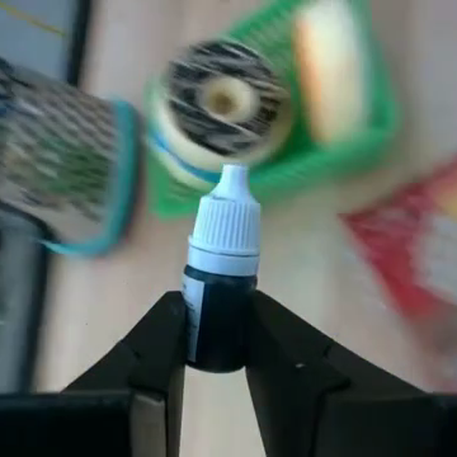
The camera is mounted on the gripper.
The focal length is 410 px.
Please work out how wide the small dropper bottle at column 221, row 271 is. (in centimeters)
Around 1.7 centimeters
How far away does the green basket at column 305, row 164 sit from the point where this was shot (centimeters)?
Around 21.0 centimeters
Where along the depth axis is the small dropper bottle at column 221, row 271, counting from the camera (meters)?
Around 0.092 meters
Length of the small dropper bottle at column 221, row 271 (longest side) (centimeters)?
Around 4.8 centimeters
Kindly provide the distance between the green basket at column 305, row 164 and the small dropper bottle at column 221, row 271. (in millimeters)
Around 138 millimeters
